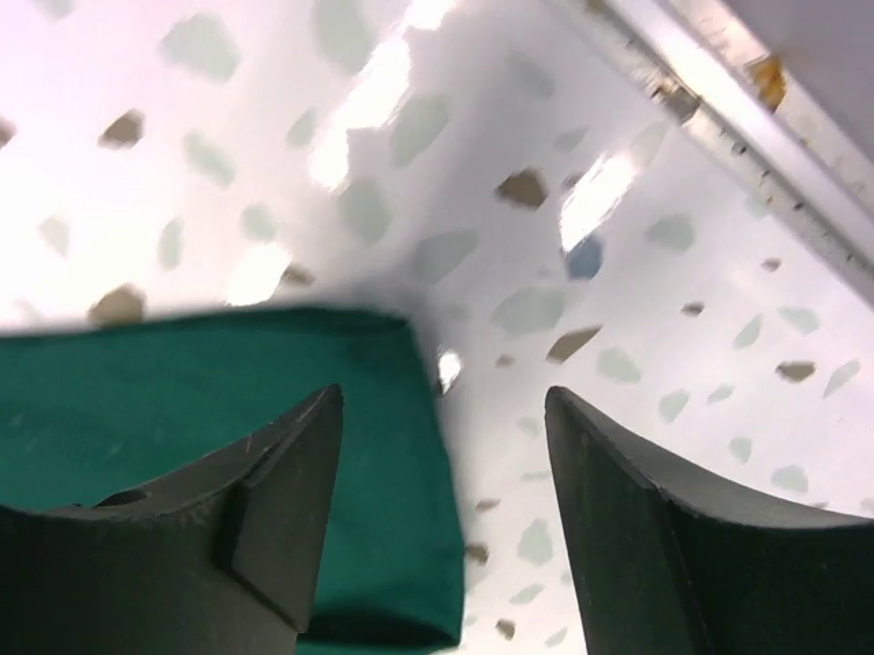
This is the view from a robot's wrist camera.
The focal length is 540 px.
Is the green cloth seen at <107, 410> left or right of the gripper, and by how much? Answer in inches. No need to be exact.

left: 5 in

